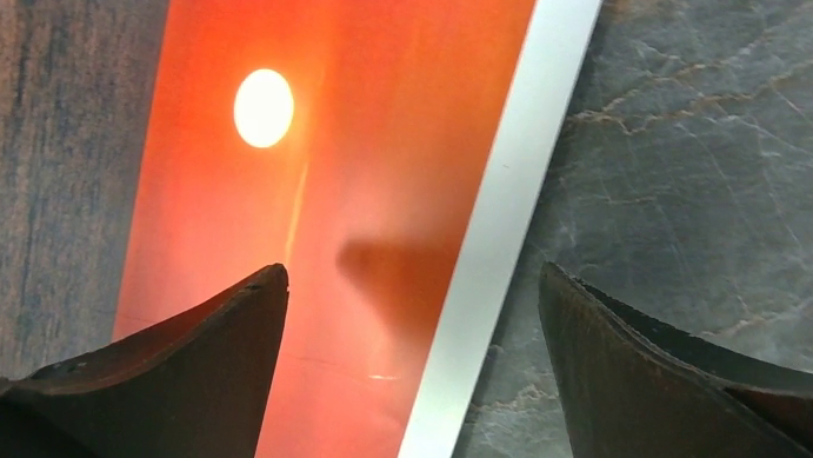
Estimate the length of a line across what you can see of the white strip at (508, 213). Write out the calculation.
Real size ≈ 1.6 cm
Edges: (476, 203), (528, 220)
Size in pixels = sqrt((528 - 476)^2 + (220 - 203)^2) = 55 px
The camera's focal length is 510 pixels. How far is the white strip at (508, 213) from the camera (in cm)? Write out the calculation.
Depth = focal length * real size / size in pixels = 510 * 1.6 / 55 = 14.8 cm
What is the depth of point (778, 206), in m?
0.131
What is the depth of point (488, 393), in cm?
16.3
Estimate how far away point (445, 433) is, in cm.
16.7
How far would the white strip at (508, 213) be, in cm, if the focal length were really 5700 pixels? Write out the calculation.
Depth = focal length * real size / size in pixels = 5700 * 1.6 / 55 = 165.8 cm
